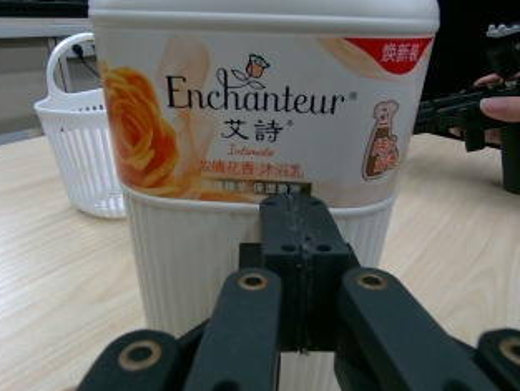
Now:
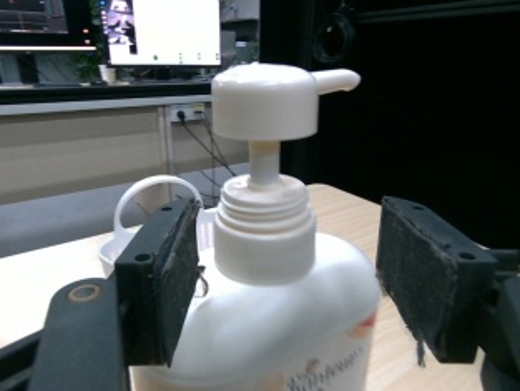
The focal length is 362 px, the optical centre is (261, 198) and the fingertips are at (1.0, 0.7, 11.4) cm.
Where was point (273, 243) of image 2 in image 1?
out of view
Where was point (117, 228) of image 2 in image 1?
[52, 92]
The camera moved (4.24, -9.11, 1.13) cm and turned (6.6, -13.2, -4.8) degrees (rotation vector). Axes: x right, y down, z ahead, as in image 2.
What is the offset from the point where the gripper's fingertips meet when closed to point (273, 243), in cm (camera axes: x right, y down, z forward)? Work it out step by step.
Same point in image 1: out of view, so can't triangulate
Depth ≈ 11.4 cm
Right of the camera = (x - centre x) × depth / focal length = (273 - 261) × 11.4 / 362 = 0.4 cm
Down from the camera = (y - centre y) × depth / focal length = (243 - 198) × 11.4 / 362 = 1.4 cm
From the fingertips = (right, down, depth) - fingertips = (0.4, 1.4, 11.4) - (1.0, 0.7, 11.4) = (-0.6, 0.7, 0.0) cm
Would the fingertips close on that exact spot? yes
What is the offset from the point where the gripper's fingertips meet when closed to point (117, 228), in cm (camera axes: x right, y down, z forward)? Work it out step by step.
Same point in image 1: (52, 92)
Lens distortion: small
Corrected for the turn = (52, 92) rotated by (-6.6, 13.2, 4.8) degrees = (162, 132)
Parallax in y = 132 - 228 = -96 px
Pixels from centre = 132 - 198 = -66 px
Depth = (focal length × move down - pixels from centre × move ahead) / parallax = (362 × (-9.11) - (-66) × 1.13) / (-96) = (-3297.82 - (-74.58)) / (-96) = -3223.24 / (-96) = 33.6 cm
Right of the camera = (x - centre x) × depth / focal length = (117 - 261) × 33.6 / 362 = -13.4 cm
Down from the camera = (y - centre y) × depth / focal length = (228 - 198) × 33.6 / 362 = 2.8 cm
From the fingertips = (right, down, depth) - fingertips = (-13.4, 2.8, 33.6) - (1.0, 0.7, 11.4) = (-14.4, 2.1, 22.2) cm
Would the fingertips close on that exact spot? no
